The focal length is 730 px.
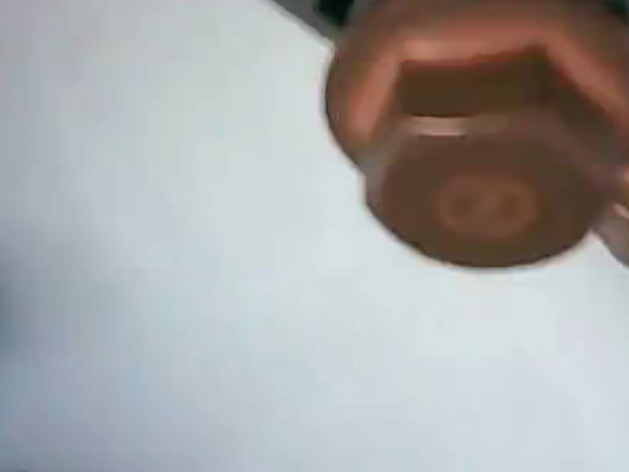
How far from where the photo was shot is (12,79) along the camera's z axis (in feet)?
0.73

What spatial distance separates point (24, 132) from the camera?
22.8 cm

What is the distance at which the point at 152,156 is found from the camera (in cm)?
23.1

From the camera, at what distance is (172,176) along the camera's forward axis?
0.765ft

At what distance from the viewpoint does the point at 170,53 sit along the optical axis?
0.22 metres

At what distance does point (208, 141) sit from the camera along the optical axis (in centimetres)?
23.0

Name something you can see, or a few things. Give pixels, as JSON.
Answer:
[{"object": "bolt", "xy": [490, 127]}]
